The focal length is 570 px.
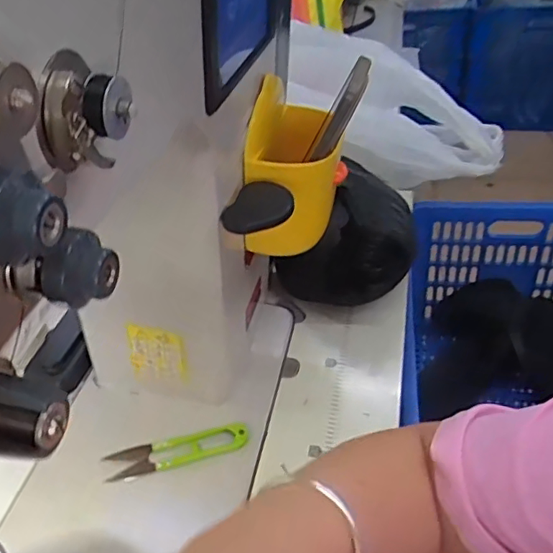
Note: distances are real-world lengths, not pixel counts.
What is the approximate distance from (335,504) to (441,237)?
86.0 centimetres

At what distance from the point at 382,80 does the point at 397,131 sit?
76 mm

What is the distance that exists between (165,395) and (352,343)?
0.632 feet

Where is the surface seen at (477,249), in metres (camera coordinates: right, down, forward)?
(0.369, -0.049, 1.056)

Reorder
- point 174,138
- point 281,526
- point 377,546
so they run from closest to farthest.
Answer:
1. point 281,526
2. point 377,546
3. point 174,138

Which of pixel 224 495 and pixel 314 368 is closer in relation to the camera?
pixel 224 495

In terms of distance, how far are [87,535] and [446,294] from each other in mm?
874

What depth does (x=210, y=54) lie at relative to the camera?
31.8 cm

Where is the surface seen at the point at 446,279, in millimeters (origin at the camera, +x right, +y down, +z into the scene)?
(333, 6, 1126)

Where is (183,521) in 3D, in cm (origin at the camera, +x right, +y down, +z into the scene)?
(-7.2, 18.9, 44.2)

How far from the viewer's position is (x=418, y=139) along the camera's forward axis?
0.743 metres

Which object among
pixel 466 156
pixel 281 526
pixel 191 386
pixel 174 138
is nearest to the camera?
pixel 281 526

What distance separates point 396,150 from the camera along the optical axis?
727 mm

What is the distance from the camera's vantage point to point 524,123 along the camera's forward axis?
2.045m

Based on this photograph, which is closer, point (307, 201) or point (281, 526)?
point (281, 526)

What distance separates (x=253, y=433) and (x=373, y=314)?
0.615ft

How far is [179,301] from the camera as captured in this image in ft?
1.418

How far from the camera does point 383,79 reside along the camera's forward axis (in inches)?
29.64

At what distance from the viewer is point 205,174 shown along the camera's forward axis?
0.382m

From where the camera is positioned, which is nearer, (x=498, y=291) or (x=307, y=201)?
(x=307, y=201)

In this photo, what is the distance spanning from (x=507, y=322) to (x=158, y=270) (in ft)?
2.675

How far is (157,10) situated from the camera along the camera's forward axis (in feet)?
1.041

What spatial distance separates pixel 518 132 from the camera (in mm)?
2026
